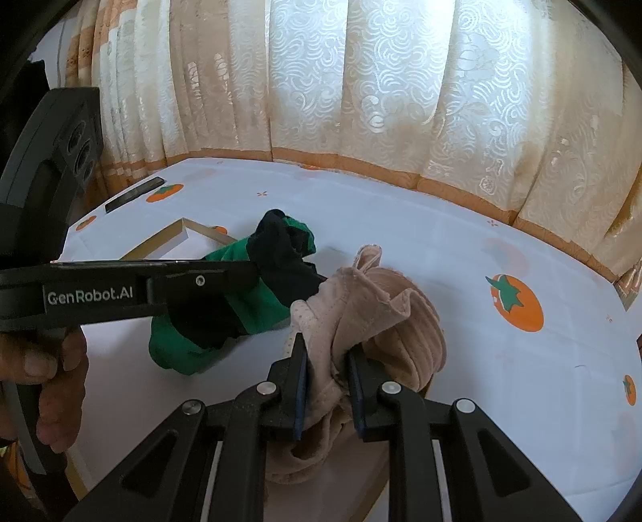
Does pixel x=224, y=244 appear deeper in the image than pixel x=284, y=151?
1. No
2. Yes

1.

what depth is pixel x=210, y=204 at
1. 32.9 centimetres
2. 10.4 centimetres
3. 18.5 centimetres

1.

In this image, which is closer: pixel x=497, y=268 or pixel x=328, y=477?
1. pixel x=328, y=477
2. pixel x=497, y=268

1.

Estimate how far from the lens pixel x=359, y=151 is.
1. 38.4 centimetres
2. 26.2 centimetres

1.

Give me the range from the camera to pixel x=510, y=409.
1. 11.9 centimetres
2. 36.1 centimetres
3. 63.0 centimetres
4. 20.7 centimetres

1.

